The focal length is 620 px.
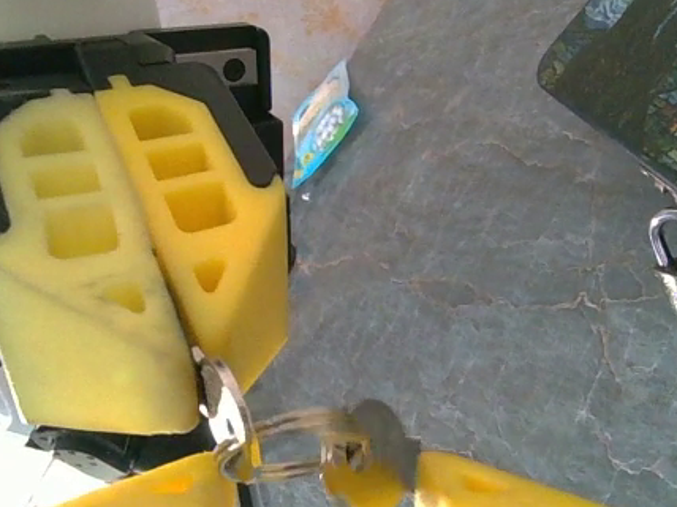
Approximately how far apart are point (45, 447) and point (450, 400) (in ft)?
0.981

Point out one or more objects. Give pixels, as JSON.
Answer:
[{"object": "key ring", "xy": [288, 441]}]

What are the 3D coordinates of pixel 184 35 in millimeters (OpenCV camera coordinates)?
(-39, -55, 154)

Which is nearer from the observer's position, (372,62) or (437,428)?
(437,428)

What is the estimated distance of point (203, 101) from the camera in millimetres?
121

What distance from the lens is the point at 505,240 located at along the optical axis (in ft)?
1.113

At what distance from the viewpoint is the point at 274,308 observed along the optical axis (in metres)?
0.105

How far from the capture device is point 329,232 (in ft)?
1.684

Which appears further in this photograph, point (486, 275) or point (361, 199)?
point (361, 199)

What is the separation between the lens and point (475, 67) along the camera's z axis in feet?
1.446

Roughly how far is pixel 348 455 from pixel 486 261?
0.269 m

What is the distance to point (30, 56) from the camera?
4.97 inches

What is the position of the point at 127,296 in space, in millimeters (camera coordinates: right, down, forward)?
(-30, 6, 88)

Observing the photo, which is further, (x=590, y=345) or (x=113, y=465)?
(x=113, y=465)

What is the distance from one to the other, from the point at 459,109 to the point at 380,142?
0.302 feet

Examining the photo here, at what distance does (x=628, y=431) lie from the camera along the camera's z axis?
23.8 cm

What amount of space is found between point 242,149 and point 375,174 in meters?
0.387

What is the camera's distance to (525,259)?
32.1cm
